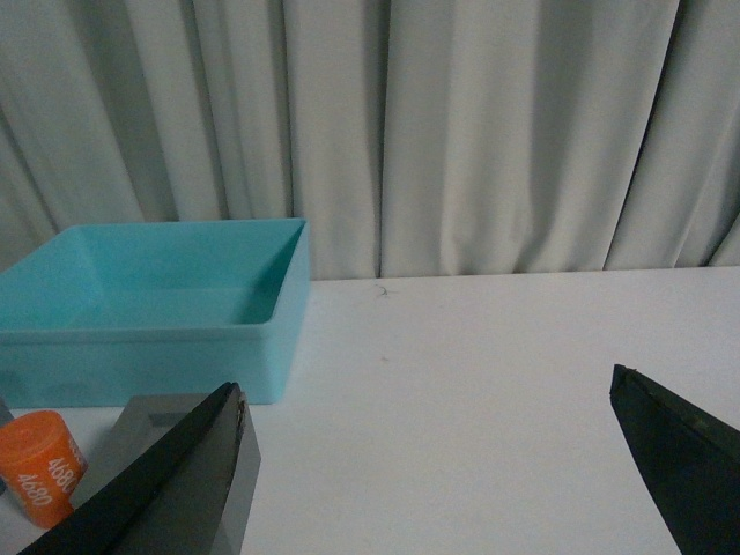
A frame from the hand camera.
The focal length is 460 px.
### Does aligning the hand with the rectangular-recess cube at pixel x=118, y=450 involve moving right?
No

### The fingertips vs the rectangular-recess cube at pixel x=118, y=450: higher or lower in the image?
Higher

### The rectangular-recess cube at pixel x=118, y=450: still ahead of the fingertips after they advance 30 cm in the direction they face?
No

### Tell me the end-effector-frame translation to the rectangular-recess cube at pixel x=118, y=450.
Left: 18.4 cm; down: 19.0 cm; forward: 14.0 cm

